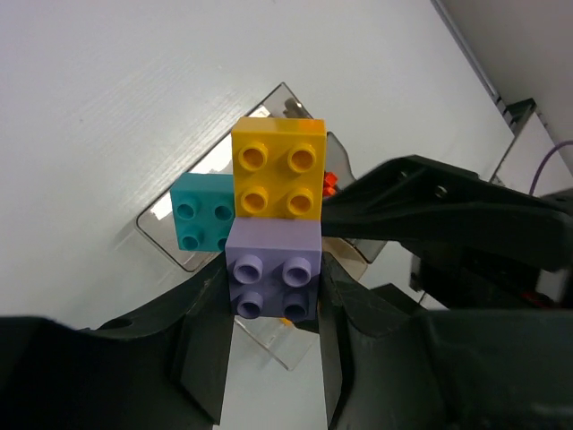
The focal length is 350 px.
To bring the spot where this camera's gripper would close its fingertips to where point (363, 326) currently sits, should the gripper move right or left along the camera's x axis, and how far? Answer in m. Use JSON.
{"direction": "right", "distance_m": 0.021}

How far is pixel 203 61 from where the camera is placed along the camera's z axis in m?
0.421

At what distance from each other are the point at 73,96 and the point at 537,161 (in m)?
0.835

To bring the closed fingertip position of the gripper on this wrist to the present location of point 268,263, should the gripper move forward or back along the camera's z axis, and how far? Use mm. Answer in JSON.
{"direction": "back", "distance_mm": 34}

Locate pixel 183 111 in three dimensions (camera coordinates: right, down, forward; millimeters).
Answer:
(-124, -127, 408)

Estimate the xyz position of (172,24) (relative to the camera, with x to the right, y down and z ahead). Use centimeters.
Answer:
(-13.6, -22.8, 40.5)

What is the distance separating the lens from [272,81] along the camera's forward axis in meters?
0.462

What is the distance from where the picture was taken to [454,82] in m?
0.626

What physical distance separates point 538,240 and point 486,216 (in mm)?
20

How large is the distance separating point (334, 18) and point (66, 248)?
0.466 meters

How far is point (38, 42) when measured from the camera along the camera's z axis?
1.135 feet

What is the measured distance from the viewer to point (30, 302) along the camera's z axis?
0.337 meters

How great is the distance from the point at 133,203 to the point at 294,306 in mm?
314

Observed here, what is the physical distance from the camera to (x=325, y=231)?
0.570 ft

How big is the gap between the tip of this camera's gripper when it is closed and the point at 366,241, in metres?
0.354

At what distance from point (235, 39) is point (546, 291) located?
0.427 metres

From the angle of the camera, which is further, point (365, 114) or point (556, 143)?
point (556, 143)

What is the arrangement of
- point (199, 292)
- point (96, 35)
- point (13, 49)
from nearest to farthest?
point (199, 292) < point (13, 49) < point (96, 35)

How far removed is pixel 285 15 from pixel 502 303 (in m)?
0.455

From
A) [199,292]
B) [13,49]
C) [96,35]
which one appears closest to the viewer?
[199,292]

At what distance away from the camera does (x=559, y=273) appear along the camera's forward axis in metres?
0.145

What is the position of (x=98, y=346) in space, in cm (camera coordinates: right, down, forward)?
(-2.4, 1.6, 4.4)

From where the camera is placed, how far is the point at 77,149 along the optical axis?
359 mm

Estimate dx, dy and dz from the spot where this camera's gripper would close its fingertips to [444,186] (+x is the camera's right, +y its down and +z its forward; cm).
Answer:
(8.5, -3.3, 2.7)

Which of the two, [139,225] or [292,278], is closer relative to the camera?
[292,278]

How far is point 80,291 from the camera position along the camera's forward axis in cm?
35.6

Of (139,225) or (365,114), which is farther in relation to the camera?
(365,114)
